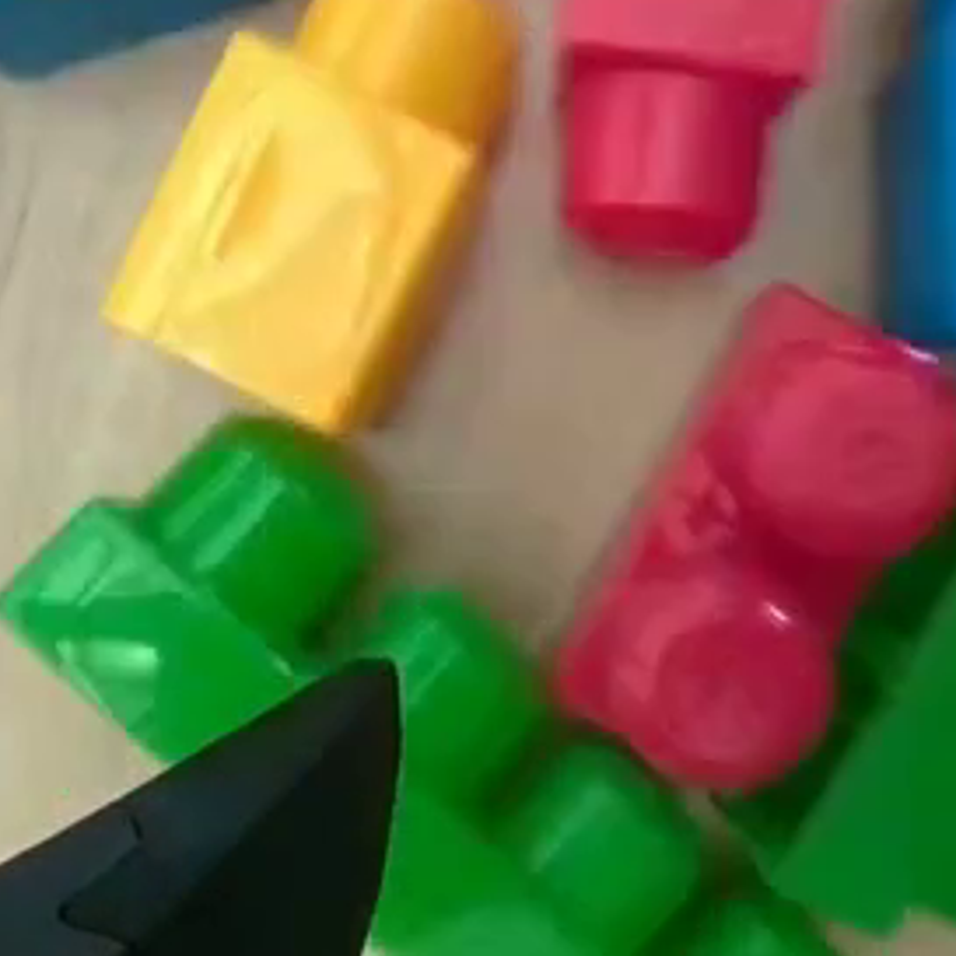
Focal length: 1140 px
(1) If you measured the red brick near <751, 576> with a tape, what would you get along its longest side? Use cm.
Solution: Looks like 5.6 cm.
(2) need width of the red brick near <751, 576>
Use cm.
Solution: 2.9 cm or so.
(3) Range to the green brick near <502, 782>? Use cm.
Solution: 14.7 cm, roughly.
